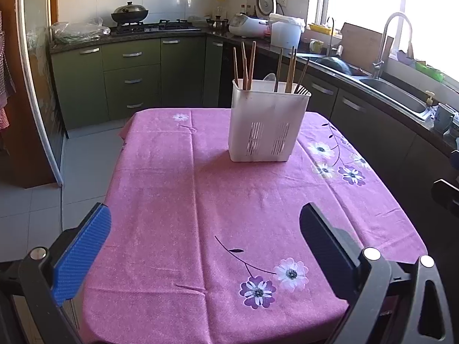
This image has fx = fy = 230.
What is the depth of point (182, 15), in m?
2.118
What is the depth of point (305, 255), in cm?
28.7
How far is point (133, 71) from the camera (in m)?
1.708
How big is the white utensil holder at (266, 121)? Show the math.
Real span ≈ 16.3 cm
Edges: (266, 161), (272, 81)
Span in the image = sqrt((272 - 266)^2 + (161 - 81)^2) = 80 px
